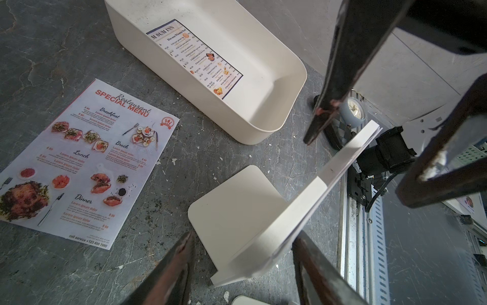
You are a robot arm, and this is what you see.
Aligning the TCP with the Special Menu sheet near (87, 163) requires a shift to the left.
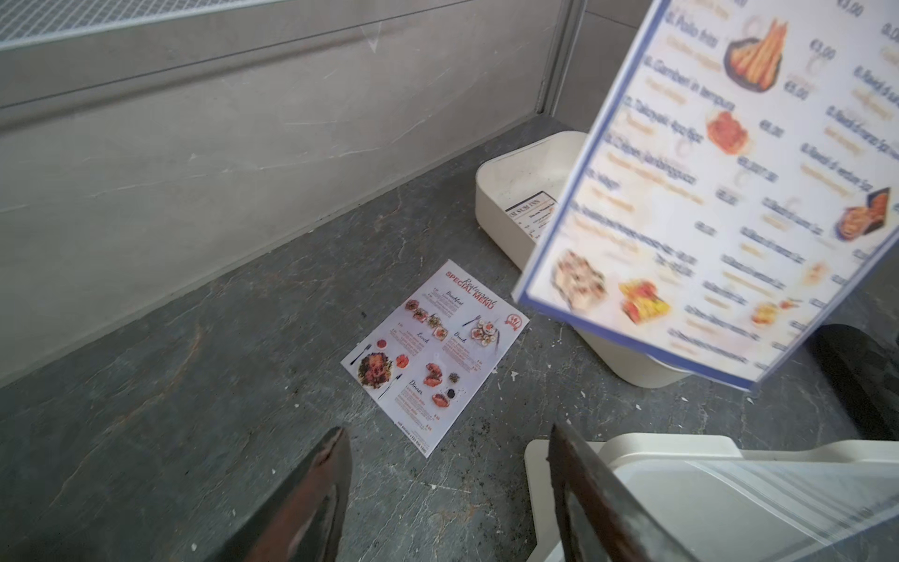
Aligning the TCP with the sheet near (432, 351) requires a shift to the left.
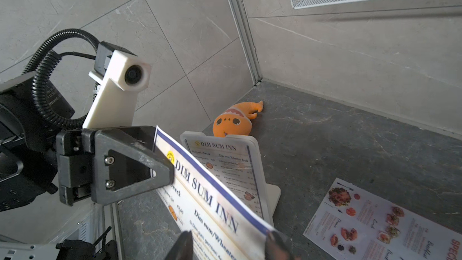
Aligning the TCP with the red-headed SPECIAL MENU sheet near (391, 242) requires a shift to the right.
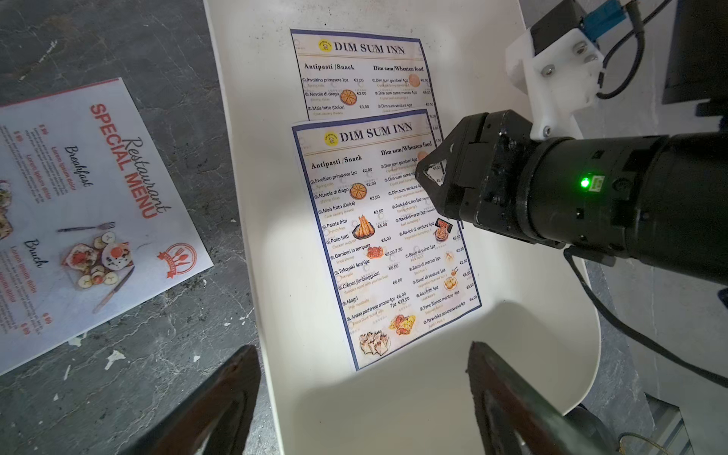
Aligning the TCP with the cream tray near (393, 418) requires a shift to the right.
